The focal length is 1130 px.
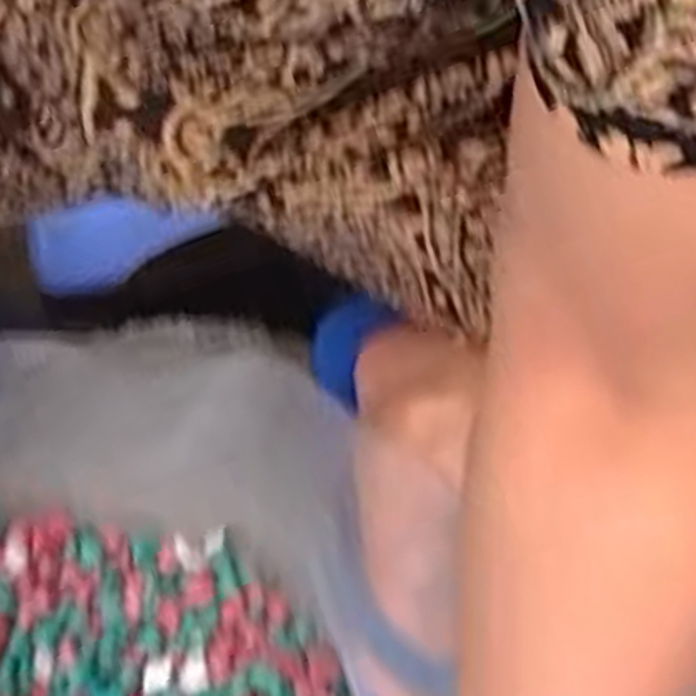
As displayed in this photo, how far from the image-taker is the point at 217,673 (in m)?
0.537

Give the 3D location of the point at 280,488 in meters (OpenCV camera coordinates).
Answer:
(-0.033, 0.069, 0.553)

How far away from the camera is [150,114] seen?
0.397 meters

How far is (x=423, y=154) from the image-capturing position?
1.220ft

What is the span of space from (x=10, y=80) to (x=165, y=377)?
8.03 inches

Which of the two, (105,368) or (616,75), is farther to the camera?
(105,368)

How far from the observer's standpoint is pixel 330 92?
15.78 inches

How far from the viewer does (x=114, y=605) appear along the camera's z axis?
54.2cm

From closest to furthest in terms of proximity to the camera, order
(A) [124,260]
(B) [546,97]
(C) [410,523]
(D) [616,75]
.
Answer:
(D) [616,75], (B) [546,97], (C) [410,523], (A) [124,260]

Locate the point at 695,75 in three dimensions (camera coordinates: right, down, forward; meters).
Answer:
(0.056, -0.044, 0.192)

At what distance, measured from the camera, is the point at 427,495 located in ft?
1.762

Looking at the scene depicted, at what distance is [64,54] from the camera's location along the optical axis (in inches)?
15.10

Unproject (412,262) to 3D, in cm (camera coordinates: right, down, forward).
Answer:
(2.3, -3.1, 41.2)

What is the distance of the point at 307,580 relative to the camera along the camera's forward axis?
54.9 cm

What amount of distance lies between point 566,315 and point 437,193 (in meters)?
0.115

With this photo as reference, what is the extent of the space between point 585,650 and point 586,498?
4.1 cm

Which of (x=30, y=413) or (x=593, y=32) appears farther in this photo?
(x=30, y=413)

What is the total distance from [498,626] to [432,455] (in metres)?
0.175

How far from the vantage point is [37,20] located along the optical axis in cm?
37.5

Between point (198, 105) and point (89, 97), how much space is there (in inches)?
1.59

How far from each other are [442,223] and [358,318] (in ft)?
0.640

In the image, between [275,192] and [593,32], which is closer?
[593,32]

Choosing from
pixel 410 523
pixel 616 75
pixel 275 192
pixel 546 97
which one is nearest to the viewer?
pixel 616 75
